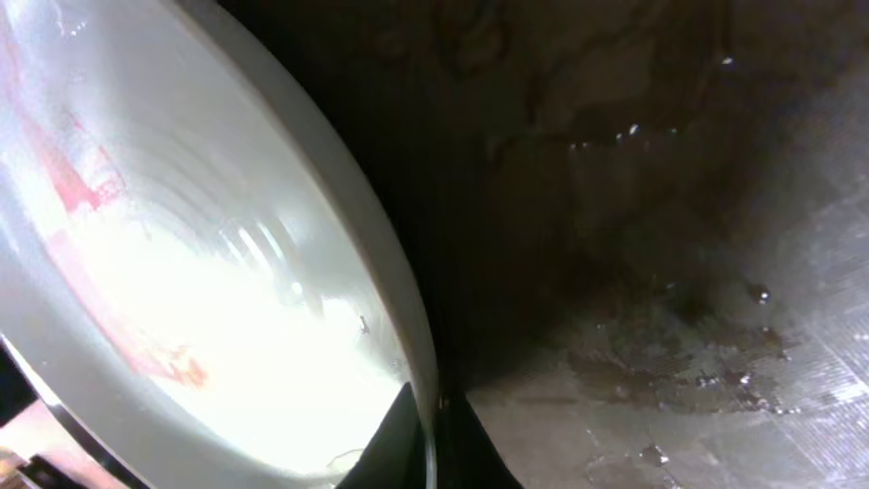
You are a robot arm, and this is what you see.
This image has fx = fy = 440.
> Are you pointing at the plate at 204,270 closely enough that the miss is under 4 centimeters? (Y/N)
N
> The plate at 204,270: how far in front of the fingers, along the direction the hand points?
5.0 centimeters
